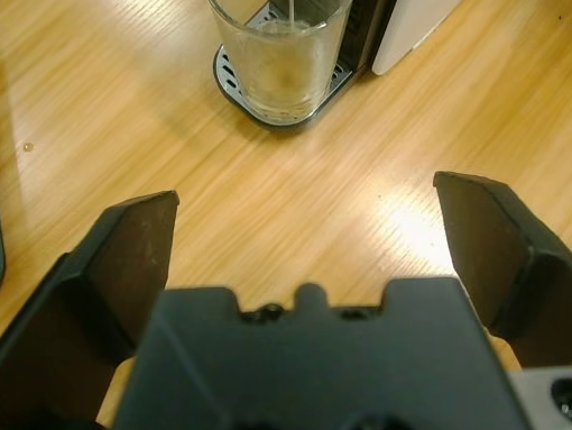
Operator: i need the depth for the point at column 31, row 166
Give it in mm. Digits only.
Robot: 248
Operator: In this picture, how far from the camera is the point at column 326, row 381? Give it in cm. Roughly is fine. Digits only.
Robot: 4
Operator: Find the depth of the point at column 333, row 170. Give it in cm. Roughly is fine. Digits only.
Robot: 25
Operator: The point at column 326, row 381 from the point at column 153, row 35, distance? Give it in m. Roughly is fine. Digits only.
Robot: 0.30
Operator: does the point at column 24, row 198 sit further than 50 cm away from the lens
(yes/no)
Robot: no
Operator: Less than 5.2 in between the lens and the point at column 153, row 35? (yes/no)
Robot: no
